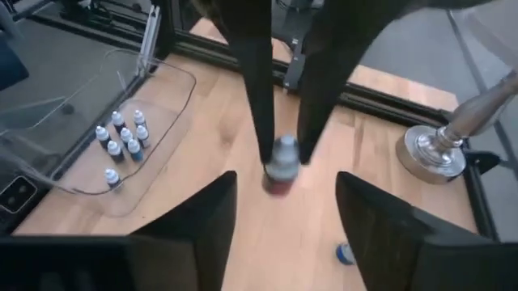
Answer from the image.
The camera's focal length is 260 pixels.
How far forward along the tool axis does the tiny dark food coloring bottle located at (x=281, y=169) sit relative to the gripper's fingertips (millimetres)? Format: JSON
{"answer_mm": 19}
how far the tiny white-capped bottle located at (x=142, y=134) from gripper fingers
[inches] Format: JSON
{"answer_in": 15.7}
